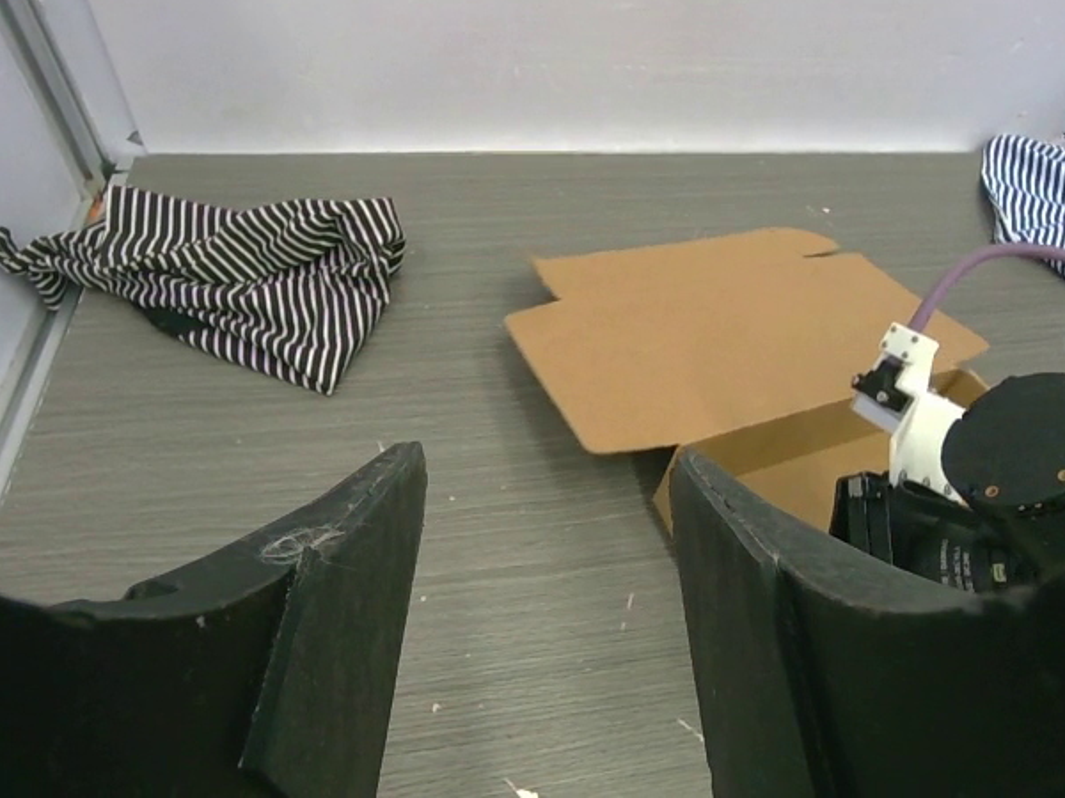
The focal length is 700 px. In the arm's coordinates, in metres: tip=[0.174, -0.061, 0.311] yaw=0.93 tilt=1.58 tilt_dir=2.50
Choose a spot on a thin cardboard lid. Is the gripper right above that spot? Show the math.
Thin cardboard lid: pixel (675, 344)
Where the gripper would land: (484, 757)
Offset right in the picture ~ 0.126 m
Offset up in the picture ~ 0.276 m
Picture right, in the arm's axes = (cos(yaw), sin(yaw)) = (cos(0.93), sin(0.93)) = (0.598, 0.802)
Picture up, in the arm's axes = (-sin(yaw), cos(yaw)) = (-0.802, 0.598)
Move = offset right * picture right + offset up * picture up = 0.126 * (0.598, 0.802) + 0.276 * (-0.802, 0.598) = (-0.146, 0.266) m
Goal = tip + move = (0.174, -0.061) + (-0.146, 0.266) = (0.028, 0.205) m
Distance to move = sqrt((-0.146)**2 + 0.266**2) = 0.303 m
Lined up (within 0.02 m)? 0.303 >= 0.02, so no
